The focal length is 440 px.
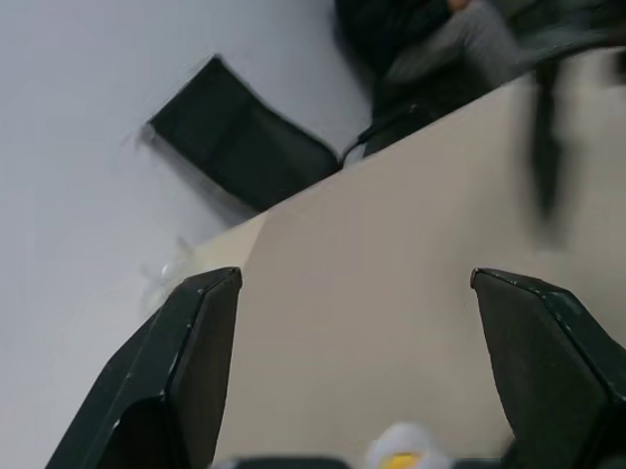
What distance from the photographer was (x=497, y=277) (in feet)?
0.311

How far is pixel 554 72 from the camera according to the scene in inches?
7.63

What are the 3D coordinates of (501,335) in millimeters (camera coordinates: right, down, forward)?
(39, 21, 90)

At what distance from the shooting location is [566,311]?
72 millimetres

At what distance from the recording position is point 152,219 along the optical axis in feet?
2.731

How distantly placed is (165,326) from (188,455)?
1.9 centimetres

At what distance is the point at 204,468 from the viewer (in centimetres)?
6.8

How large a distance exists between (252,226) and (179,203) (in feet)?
0.623

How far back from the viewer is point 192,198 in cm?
92.6

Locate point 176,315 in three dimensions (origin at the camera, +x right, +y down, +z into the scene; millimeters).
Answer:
(-22, 13, 71)

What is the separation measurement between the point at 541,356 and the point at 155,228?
82.5 centimetres

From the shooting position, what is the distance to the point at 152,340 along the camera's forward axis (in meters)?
0.067

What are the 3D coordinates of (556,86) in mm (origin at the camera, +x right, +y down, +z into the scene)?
(108, -66, 195)

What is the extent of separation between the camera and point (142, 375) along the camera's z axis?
2.42 inches

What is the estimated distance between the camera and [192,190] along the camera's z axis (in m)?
0.937

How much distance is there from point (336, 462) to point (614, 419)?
39 mm
